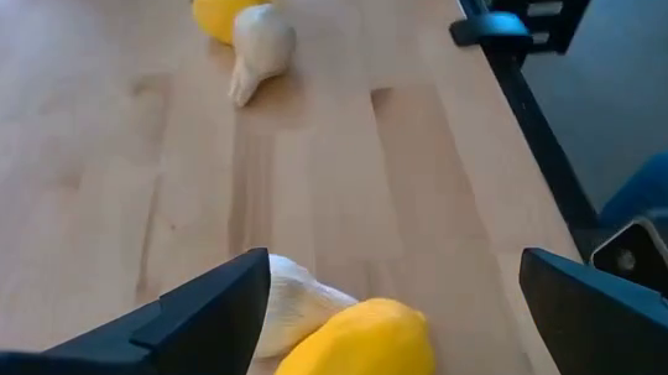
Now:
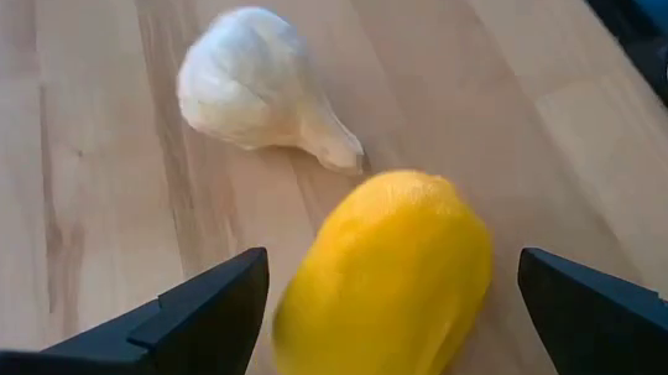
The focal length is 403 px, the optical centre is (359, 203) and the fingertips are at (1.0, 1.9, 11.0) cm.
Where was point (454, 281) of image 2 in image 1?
out of view
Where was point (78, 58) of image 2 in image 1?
[187, 160]
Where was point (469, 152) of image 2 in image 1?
[441, 287]
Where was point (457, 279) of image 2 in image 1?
out of view
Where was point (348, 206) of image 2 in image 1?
[340, 315]
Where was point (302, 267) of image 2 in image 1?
[302, 349]
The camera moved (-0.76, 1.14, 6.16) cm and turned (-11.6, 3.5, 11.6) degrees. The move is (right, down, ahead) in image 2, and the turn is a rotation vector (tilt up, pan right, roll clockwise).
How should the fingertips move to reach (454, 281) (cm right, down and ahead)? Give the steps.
Match in image 1: out of view, so can't triangulate
Estimated depth ≈ 9.5 cm
Right of the camera = (x - centre x) * depth / focal length = (454 - 359) * 9.5 / 403 = 2.2 cm
Down from the camera = (y - centre y) * depth / focal length = (281 - 203) * 9.5 / 403 = 1.8 cm
From the fingertips = (right, down, depth) - fingertips = (2.2, 1.8, 9.5) - (1.0, 1.9, 11.0) = (1.2, -0.1, -1.5) cm
Would closing now pinch that exact spot? yes
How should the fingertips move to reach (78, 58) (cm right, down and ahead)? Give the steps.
Match in image 1: (187, 160)
Lens distortion: small
Corrected for the turn = (187, 160) rotated by (11.6, -3.5, -11.6) degrees = (136, 114)
Parallax in x = 136 - 78 = 58 px
Pixels from centre = 136 - 359 = -223 px
Depth = (focal length * move right - pixels from centre * move ahead) / parallax = (403 * (-0.76) - (-223) * 6.16) / 58 = (-306.28 - (-1373.68)) / 58 = 1067.4 / 58 = 18.4 cm
Right of the camera ≈ -13.1 cm
Down from the camera ≈ -6.7 cm
From the fingertips = (right, down, depth) - fingertips = (-13.1, -6.7, 18.4) - (1.0, 1.9, 11.0) = (-14.1, -8.6, 7.4) cm
Would closing now pinch that exact spot? no
